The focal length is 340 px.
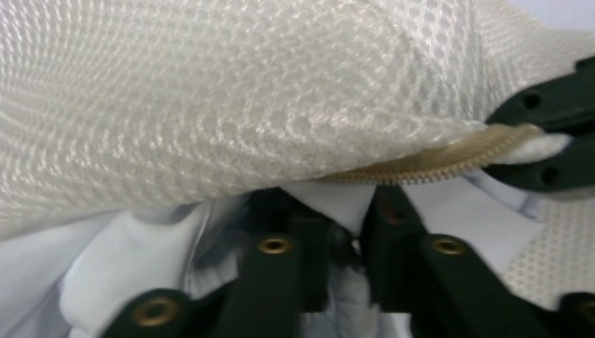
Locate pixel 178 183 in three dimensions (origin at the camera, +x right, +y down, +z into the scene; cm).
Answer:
(-2.8, 0.4, 8.0)

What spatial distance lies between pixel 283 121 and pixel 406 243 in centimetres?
3.8

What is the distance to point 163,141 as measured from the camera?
3.11 inches

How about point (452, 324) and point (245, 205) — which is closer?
point (452, 324)

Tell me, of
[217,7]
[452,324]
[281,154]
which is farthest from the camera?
[217,7]

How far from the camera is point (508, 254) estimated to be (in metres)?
0.157

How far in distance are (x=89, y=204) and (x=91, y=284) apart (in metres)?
0.021

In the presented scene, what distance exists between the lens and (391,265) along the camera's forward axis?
0.242ft

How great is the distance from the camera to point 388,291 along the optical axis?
74 mm

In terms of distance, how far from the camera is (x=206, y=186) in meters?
0.079

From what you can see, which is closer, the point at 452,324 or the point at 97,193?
the point at 452,324

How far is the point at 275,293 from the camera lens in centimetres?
5.8

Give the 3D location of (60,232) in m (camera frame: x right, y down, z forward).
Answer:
(-0.068, 0.018, 0.099)

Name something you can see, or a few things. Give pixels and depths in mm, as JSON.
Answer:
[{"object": "white cloth", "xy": [133, 271], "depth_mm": 89}]

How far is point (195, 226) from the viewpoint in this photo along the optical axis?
0.091m

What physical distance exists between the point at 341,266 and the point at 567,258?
0.136m

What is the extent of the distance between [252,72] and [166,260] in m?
0.053

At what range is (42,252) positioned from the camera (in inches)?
3.86
